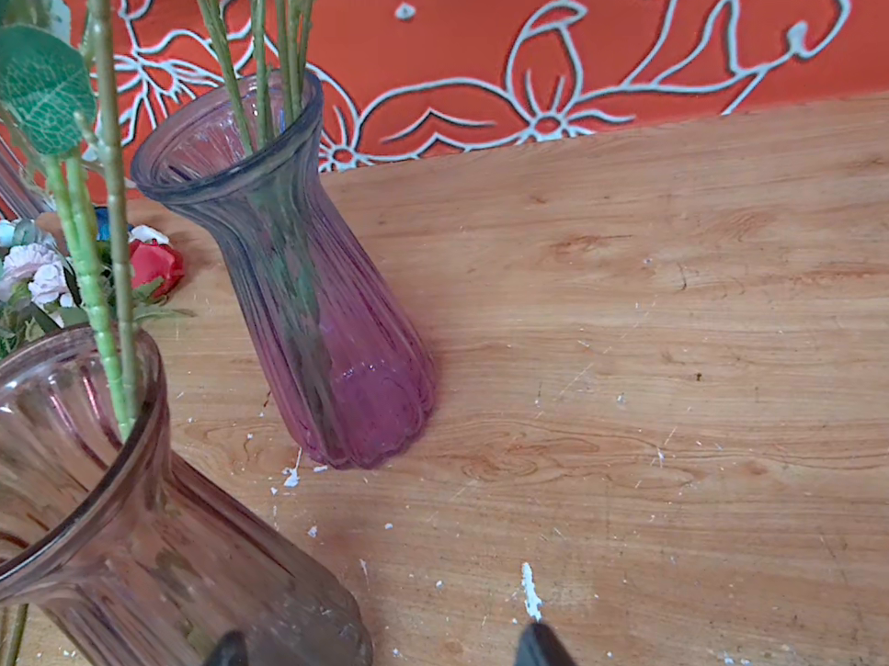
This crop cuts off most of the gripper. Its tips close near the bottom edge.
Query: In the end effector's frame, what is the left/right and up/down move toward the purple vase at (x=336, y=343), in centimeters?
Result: left by 3.3, down by 9.0
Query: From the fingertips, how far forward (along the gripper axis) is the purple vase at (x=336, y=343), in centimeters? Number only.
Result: 25.2
